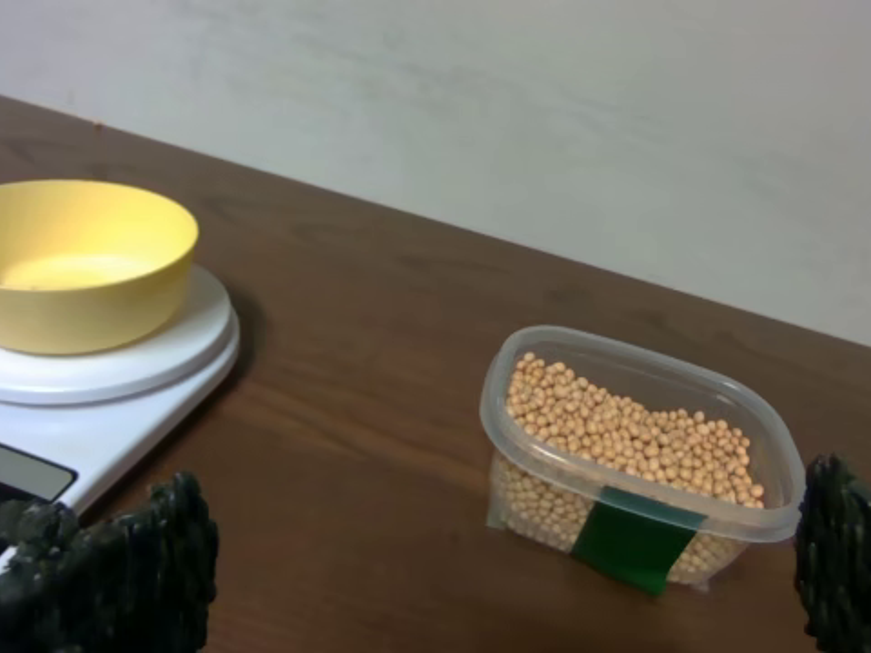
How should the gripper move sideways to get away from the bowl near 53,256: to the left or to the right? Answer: Right
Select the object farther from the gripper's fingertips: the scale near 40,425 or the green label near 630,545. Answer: The scale
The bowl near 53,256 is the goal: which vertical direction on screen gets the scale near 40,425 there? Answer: Up
